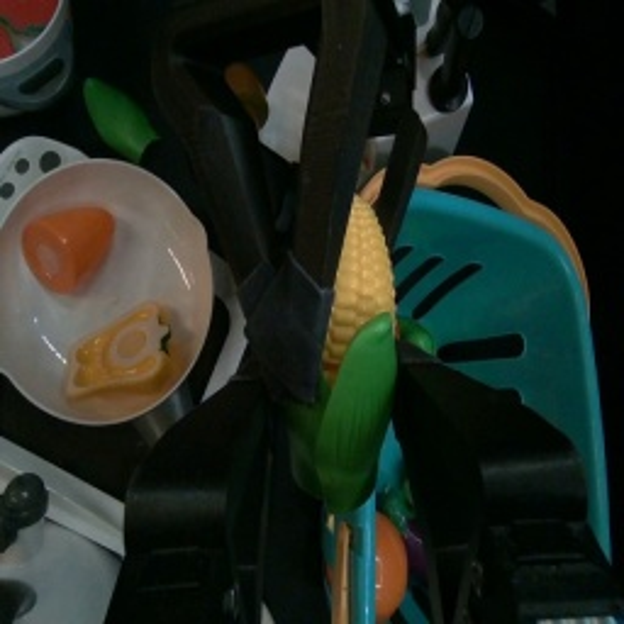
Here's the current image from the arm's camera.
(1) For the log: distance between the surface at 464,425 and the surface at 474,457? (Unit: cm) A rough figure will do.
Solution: 1
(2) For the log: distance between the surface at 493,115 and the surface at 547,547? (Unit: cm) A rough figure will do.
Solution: 41
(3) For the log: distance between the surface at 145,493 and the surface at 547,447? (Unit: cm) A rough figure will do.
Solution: 8
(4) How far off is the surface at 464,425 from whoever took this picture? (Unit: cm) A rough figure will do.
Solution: 8
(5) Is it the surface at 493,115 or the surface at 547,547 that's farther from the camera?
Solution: surface at 493,115
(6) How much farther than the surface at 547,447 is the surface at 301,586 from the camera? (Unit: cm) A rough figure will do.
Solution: 19
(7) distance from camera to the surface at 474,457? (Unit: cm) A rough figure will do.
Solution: 7
